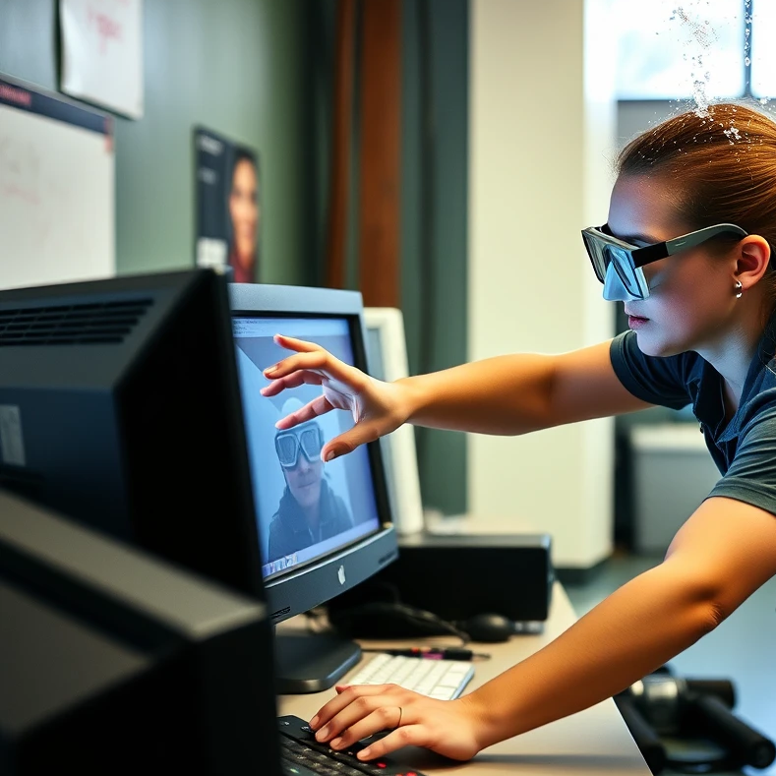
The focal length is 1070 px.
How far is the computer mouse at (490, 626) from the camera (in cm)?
143.0
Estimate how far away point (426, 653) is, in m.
1.327
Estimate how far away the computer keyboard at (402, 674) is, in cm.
119.5
